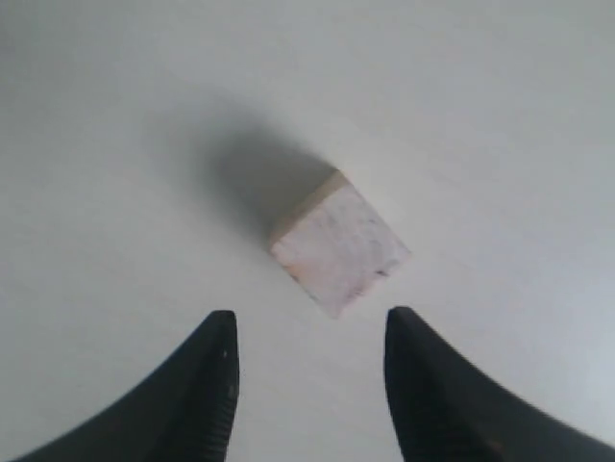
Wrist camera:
Is a pale table in the frame? True or false?

true

How much distance separates the camera from the point at (x=120, y=38) in inches?

7.6 inches

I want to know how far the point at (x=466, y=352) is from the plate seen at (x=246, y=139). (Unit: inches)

not in this picture

